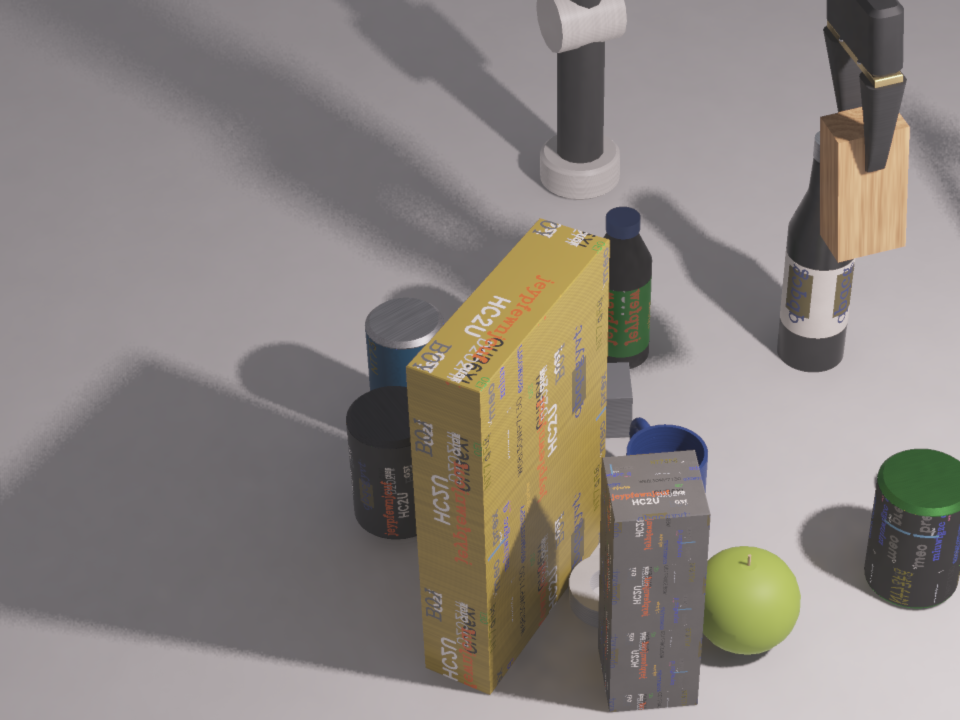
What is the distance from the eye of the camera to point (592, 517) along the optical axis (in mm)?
1600

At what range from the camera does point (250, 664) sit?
60.91 inches

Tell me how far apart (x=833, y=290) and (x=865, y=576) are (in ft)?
0.886

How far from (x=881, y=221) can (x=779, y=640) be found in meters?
0.324

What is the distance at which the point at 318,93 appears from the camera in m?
2.160

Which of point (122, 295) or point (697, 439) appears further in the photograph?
point (122, 295)

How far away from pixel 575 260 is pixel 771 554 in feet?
0.939

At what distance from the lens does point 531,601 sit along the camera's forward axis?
1.533 metres

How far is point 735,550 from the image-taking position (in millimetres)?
1526

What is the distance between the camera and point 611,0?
1880mm

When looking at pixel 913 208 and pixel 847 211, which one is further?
pixel 913 208

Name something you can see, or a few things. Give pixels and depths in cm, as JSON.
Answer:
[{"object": "box", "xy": [652, 579], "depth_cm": 141.1}]

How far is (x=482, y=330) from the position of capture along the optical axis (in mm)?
1367

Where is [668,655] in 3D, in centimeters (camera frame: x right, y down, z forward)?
(13.8, 21.6, 146.5)

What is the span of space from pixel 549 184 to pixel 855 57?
0.629m

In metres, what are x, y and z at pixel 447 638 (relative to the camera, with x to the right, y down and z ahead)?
(-0.024, 0.209, 1.501)

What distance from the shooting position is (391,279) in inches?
75.17

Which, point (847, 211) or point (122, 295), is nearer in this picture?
point (847, 211)
